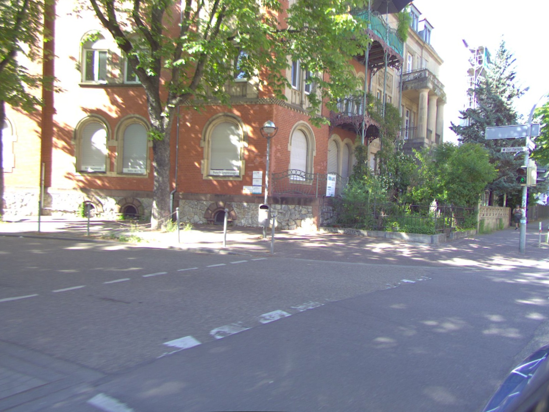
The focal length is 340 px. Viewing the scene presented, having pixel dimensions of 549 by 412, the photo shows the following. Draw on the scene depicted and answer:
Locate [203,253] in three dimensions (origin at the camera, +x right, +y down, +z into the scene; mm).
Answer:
(-1815, 1161, 8625)

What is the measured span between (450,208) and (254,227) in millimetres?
9367

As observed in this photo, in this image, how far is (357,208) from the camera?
45.4ft

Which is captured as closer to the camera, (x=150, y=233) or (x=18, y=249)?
(x=18, y=249)

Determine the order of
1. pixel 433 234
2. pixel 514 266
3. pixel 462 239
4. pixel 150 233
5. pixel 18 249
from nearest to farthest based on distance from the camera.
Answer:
pixel 18 249
pixel 514 266
pixel 150 233
pixel 433 234
pixel 462 239

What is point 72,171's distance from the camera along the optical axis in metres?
15.4

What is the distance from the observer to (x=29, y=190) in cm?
1502

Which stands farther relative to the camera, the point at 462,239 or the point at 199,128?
the point at 199,128

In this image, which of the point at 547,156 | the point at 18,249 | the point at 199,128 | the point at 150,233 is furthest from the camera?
the point at 547,156

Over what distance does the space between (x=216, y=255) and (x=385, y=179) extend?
11680mm

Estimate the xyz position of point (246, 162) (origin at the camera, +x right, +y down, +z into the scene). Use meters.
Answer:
(-1.19, -1.77, 14.47)

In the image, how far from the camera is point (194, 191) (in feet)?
48.8

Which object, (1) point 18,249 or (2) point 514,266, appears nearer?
(1) point 18,249

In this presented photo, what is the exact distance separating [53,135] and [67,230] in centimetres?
713

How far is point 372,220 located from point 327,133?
5.48 metres

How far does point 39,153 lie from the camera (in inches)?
595

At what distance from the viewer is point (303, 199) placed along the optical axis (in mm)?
13878

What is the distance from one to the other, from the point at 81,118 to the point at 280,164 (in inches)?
377

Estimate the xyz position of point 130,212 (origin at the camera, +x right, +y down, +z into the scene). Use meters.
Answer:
(-6.81, 0.30, 15.64)

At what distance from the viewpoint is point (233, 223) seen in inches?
573

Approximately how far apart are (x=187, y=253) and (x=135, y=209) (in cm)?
867

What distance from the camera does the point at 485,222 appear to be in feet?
59.0

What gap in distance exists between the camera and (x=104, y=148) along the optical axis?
1565cm
